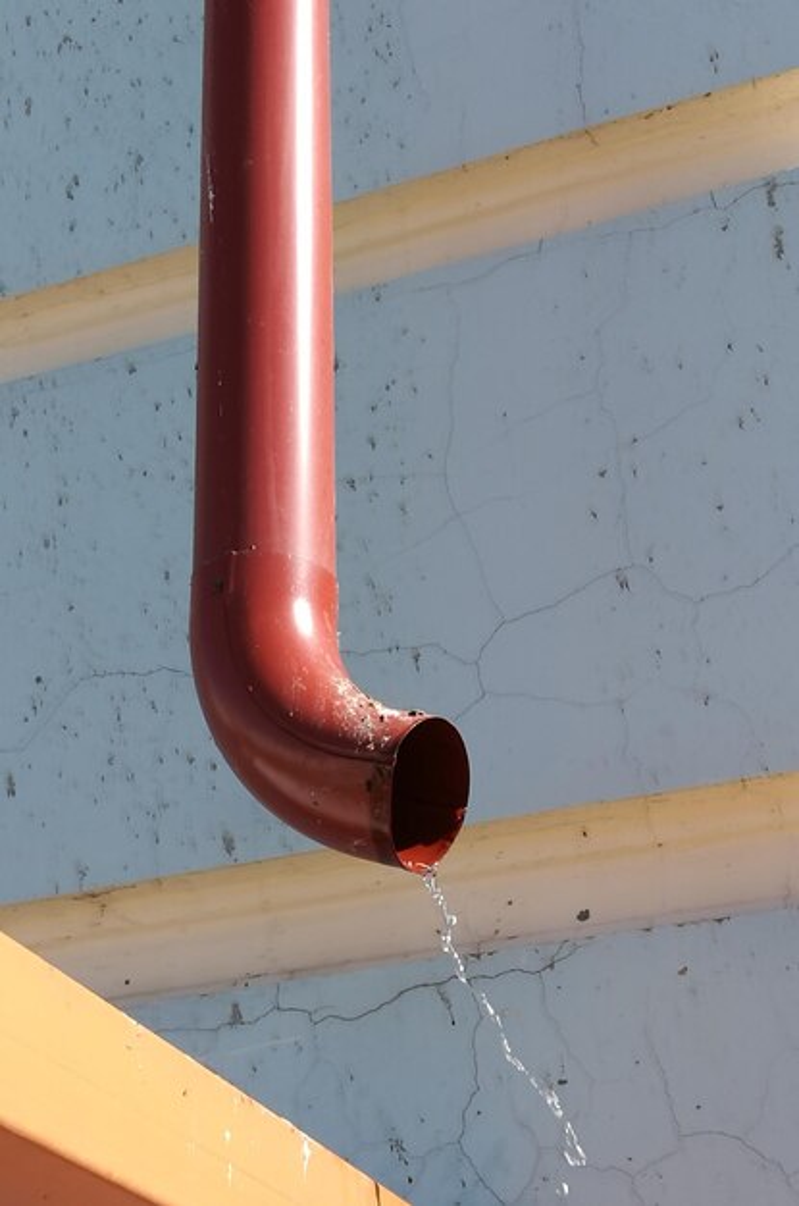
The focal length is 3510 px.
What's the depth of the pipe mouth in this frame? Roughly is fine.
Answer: approx. 7 feet
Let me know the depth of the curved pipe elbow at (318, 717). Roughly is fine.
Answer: approx. 7 feet
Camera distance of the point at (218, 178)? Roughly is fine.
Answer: approx. 8 feet
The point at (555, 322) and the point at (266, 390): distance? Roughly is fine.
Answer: approx. 3 feet
